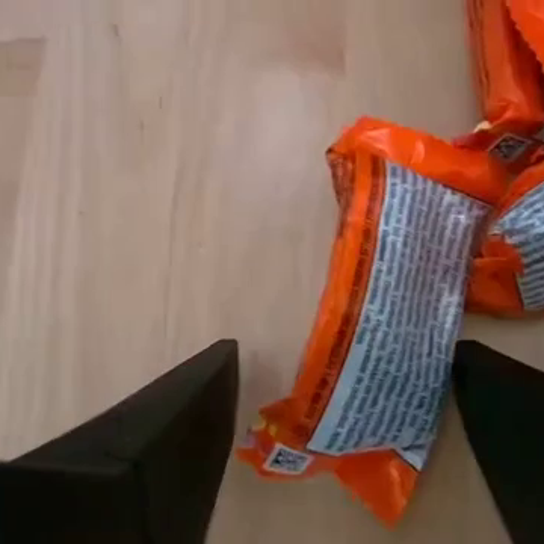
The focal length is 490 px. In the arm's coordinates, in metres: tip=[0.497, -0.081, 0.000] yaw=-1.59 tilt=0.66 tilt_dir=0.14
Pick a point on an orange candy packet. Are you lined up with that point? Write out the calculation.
Orange candy packet: at (390, 309)
Going straight down, the gripper lands at: (356, 361)
Error right in the image ≈ 0.008 m
Error up in the image ≈ 0.008 m
Image right, in the arm's axes = (cos(yaw), sin(yaw)) = (cos(-1.59), sin(-1.59)) = (-0.019, -1.000)
Image up, in the arm's axes = (-sin(yaw), cos(yaw)) = (1.000, -0.019)
Move = error right * image right + error up * image up = 0.008 * (-0.019, -1.000) + 0.008 * (1.000, -0.019) = (0.008, -0.008) m
New position = tip + move = (0.497, -0.081) + (0.008, -0.008) = (0.505, -0.089) m
Distance to move = sqrt(0.008^2 + (-0.008)^2) = 0.011 m
Lined up (within 0.02 m)? 0.011 < 0.02, so yes
